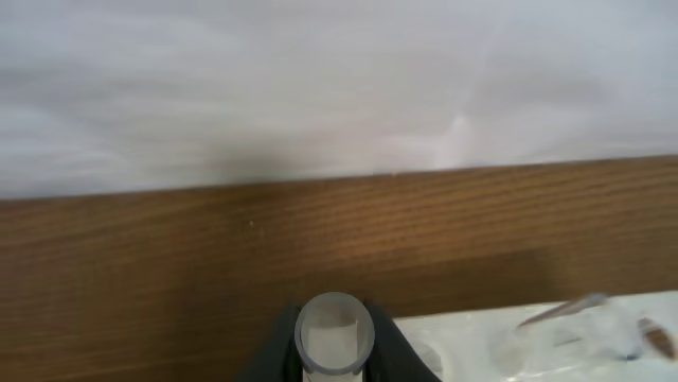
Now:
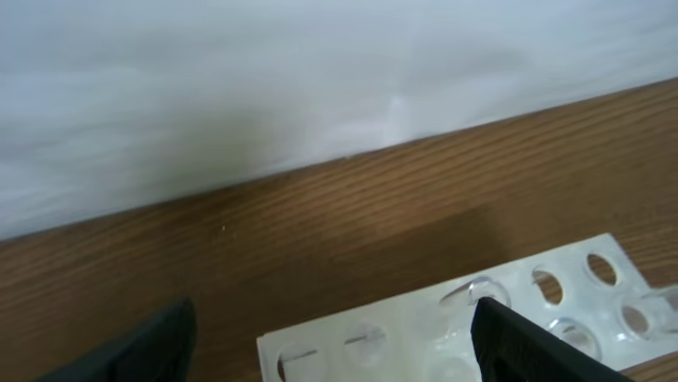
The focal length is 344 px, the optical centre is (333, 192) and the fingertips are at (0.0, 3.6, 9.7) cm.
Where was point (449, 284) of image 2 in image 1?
[528, 309]
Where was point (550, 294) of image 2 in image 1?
[659, 347]
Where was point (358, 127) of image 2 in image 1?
[411, 143]
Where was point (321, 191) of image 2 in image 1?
[362, 203]
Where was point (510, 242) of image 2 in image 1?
[570, 293]
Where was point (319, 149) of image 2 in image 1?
[365, 160]
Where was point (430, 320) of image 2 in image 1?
[501, 350]
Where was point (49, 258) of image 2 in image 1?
[65, 224]
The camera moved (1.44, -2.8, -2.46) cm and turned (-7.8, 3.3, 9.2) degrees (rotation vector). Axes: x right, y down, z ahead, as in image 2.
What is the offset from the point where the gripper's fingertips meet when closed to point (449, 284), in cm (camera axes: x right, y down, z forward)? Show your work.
Match in image 1: (528, 309)
Lens distortion: small
Corrected for the turn = (528, 309) rotated by (7.8, -3.3, -9.2) degrees = (509, 227)
Parallax in x = 509 - 449 = 60 px
Pixels from centre = 509 - 333 = 176 px
Depth = (focal length * move right - pixels from centre * move ahead) / parallax = (344 * 1.44 - 176 * (-2.46)) / 60 = (495.36 - (-432.96)) / 60 = 928.32 / 60 = 15.5 cm
Right of the camera = (x - centre x) * depth / focal length = (449 - 333) * 15.5 / 344 = 5.2 cm
Down from the camera = (y - centre y) * depth / focal length = (284 - 192) * 15.5 / 344 = 4.1 cm
From the fingertips = (right, down, depth) - fingertips = (5.2, 4.1, 15.5) - (0.0, 3.6, 9.7) = (5.2, 0.5, 5.8) cm
If I closed now, would that point be between the fingertips? no
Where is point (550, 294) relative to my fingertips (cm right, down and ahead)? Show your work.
Match in image 1: (659, 347)
Lens distortion: small
Corrected for the turn = (659, 347) rotated by (7.8, -3.3, -9.2) degrees = (627, 241)
Parallax in x = 627 - 550 = 77 px
Pixels from centre = 627 - 333 = 294 px
Depth = (focal length * move right - pixels from centre * move ahead) / parallax = (344 * 1.44 - 294 * (-2.46)) / 77 = (495.36 - (-723.24)) / 77 = 1218.6 / 77 = 15.8 cm
Right of the camera = (x - centre x) * depth / focal length = (550 - 333) * 15.8 / 344 = 10.0 cm
Down from the camera = (y - centre y) * depth / focal length = (294 - 192) * 15.8 / 344 = 4.7 cm
From the fingertips = (right, down, depth) - fingertips = (10.0, 4.7, 15.8) - (0.0, 3.6, 9.7) = (10.0, 1.1, 6.1) cm
If I closed now, would that point be between the fingertips? no
